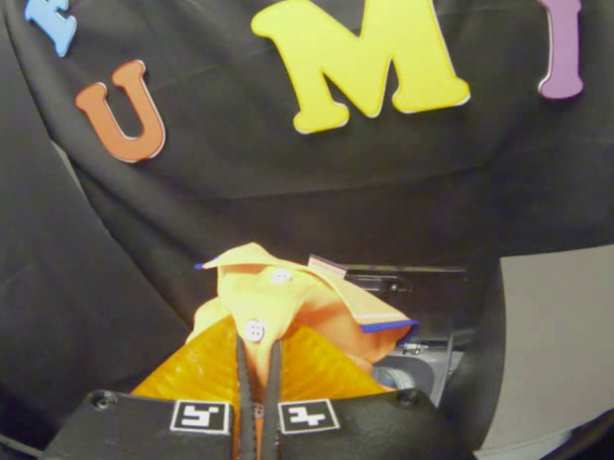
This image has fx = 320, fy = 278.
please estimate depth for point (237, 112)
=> Point (237, 112) has a depth from the camera of 65.8 cm.
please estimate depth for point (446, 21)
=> Point (446, 21) has a depth from the camera of 42.0 cm.
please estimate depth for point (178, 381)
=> Point (178, 381) has a depth from the camera of 8.9 cm.
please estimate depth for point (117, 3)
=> Point (117, 3) has a depth from the camera of 47.9 cm.
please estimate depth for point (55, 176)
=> Point (55, 176) has a depth from the camera of 81.0 cm.
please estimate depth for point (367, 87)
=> Point (367, 87) has a depth from the camera of 55.0 cm.
